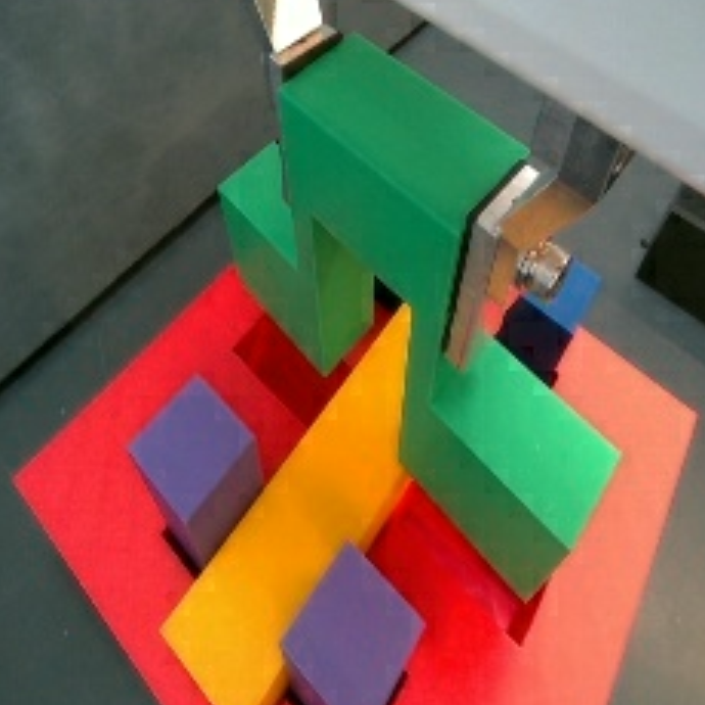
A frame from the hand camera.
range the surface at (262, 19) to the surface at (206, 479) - 10 centimetres
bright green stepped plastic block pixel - (430, 246)
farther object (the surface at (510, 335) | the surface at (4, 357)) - the surface at (4, 357)
